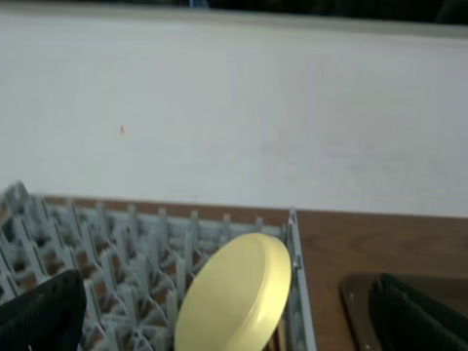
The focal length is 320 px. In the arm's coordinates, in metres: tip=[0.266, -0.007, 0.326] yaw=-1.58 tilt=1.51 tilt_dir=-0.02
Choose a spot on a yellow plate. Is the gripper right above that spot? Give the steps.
Yellow plate: pixel (236, 297)
Going straight down, the gripper lands: below the image
Offset right in the image: about 0.023 m
Offset up in the image: about 0.158 m
Image right, in the arm's axes = (cos(yaw), sin(yaw)) = (cos(-1.58), sin(-1.58)) = (-0.009, -1.000)
Image up, in the arm's axes = (-sin(yaw), cos(yaw)) = (1.000, -0.009)
Move = offset right * image right + offset up * image up = 0.023 * (-0.009, -1.000) + 0.158 * (1.000, -0.009) = (0.158, -0.024) m
New position = tip + move = (0.266, -0.007) + (0.158, -0.024) = (0.424, -0.031) m
Distance to move = sqrt(0.158^2 + (-0.024)^2) = 0.160 m
Lined up (within 0.02 m)? 0.160 >= 0.02, so no
